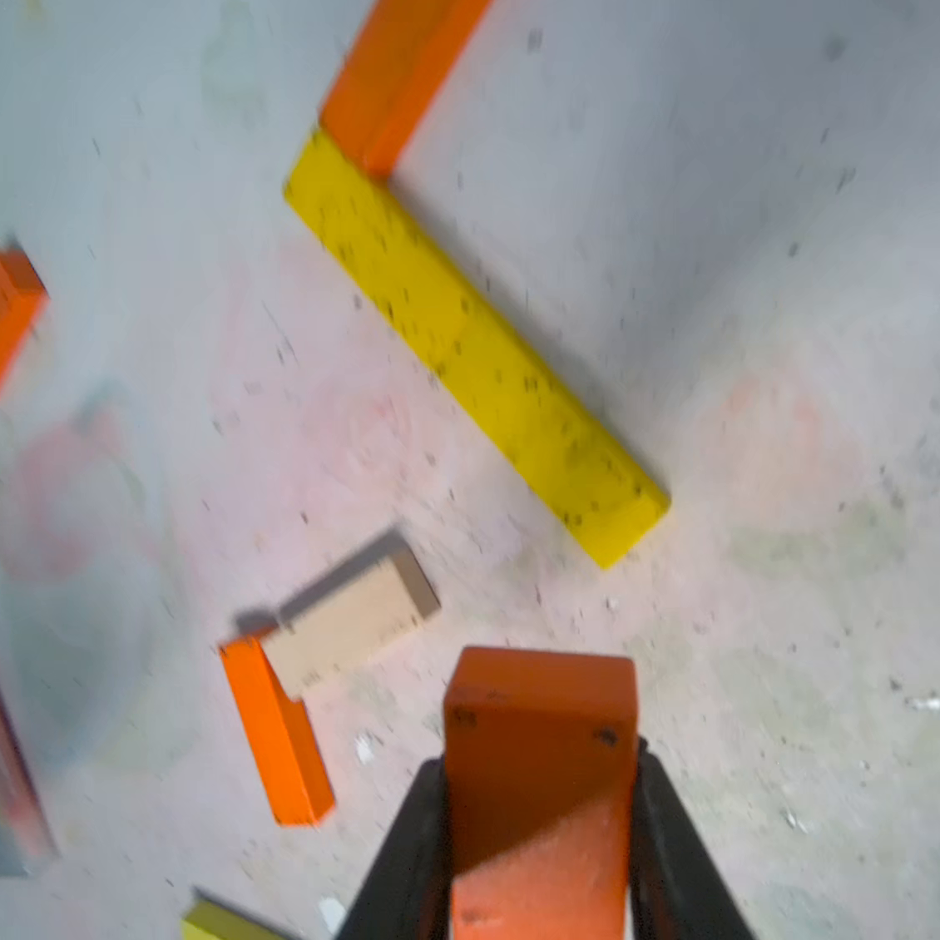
Q1. Ignore everything else; how wide is the orange plank @ column 279, row 726?
A1. Approx. 0.032 m

Q2. Ignore everything else; how wide is the yellow block @ column 566, row 456?
A2. Approx. 0.031 m

Q3. What size is the yellow block @ column 566, row 456 along its longest edge?
A3. Approx. 0.177 m

Q4. If I drew a straight line from the orange block @ column 539, row 713 to the yellow block @ column 566, row 456, how long would it be?
A4. Approx. 0.112 m

Q5. Along its longest axis, how long is the orange plank @ column 279, row 726?
A5. Approx. 0.090 m

Q6. What depth does the camera see the orange block @ column 539, row 713 at?
A6. Approx. 0.078 m

